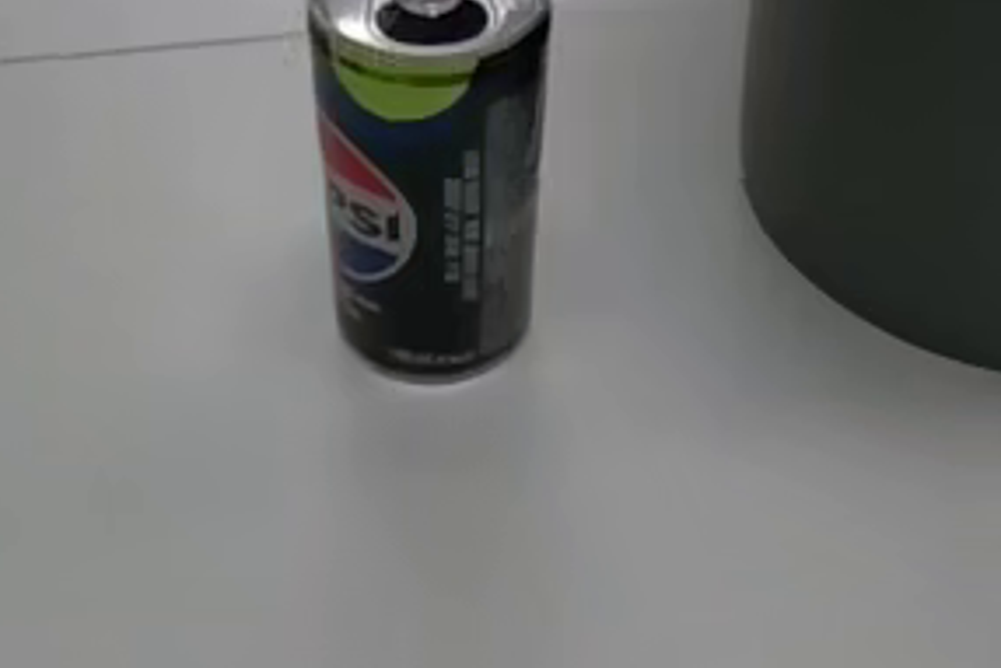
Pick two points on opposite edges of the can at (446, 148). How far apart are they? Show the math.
Physical size: about 5.0 cm
Edges: (320, 148), (540, 148)
Size in the image = 540 - 320 = 220 px
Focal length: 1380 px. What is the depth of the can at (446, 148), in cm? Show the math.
Distance from the camera = focal length * physical size / size in the image = 1380 * 5.0 / 220 = 31.4 cm
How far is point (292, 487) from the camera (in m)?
0.334
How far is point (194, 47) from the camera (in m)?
0.434
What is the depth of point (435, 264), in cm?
32.4
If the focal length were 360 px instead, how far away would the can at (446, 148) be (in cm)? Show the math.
Distance from the camera = focal length * physical size / size in the image = 360 * 5.0 / 220 = 8.2 cm
